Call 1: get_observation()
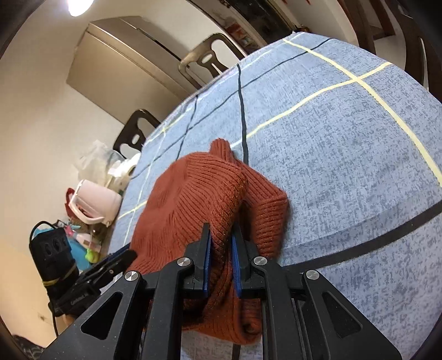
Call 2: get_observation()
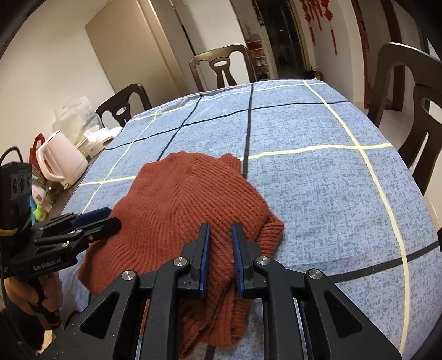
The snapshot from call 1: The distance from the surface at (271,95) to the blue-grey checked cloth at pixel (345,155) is 155 millimeters.
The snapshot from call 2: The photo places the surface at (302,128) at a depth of 228 millimeters.
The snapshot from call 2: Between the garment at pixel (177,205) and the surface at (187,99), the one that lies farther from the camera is the surface at (187,99).
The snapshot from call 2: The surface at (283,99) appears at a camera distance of 321 millimeters.
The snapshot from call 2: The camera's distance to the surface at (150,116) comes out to 528 millimeters.
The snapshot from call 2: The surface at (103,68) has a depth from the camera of 887 millimeters.
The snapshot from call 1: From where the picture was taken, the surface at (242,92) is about 283 millimeters away.
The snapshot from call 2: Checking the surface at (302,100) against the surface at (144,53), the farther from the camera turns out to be the surface at (144,53).
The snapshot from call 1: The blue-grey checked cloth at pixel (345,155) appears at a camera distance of 99 millimeters.
